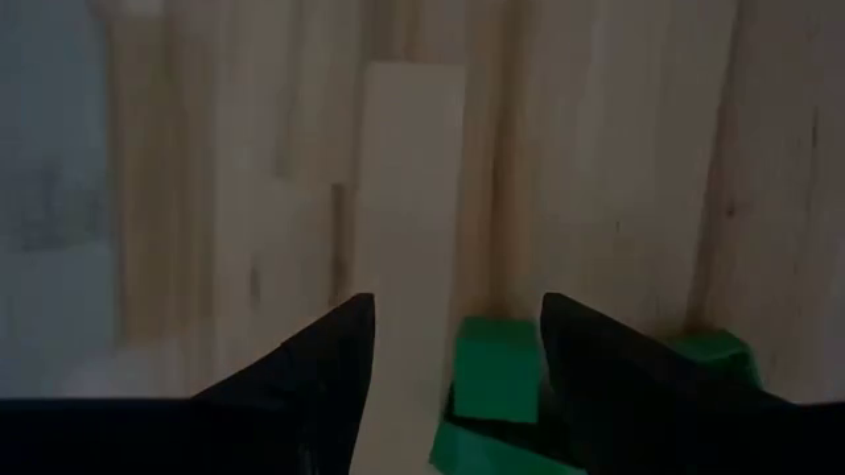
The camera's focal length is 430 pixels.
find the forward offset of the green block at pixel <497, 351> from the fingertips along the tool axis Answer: Roughly 1.2 in.
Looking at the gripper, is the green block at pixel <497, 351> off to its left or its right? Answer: Right.
